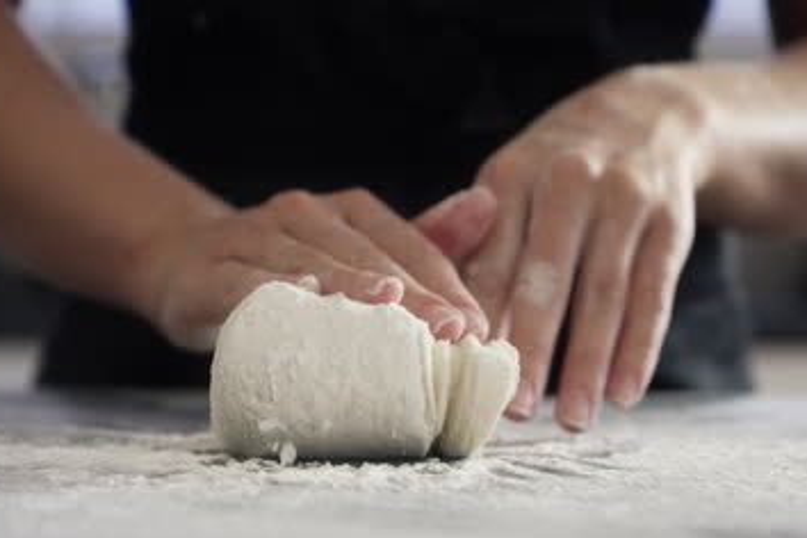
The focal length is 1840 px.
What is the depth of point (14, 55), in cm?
114.7
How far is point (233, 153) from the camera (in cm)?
120.2
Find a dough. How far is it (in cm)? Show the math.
Location: (349, 381)
Edges: (213, 368), (511, 395)
Span in pixels = √((511 - 213)² + (395 - 368)²) = 299 px
True span ≈ 14.0 cm
Depth = focal length · true span / span in pixels = 1840 · 14.0 / 299 = 86.2 cm
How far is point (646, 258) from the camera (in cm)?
97.3
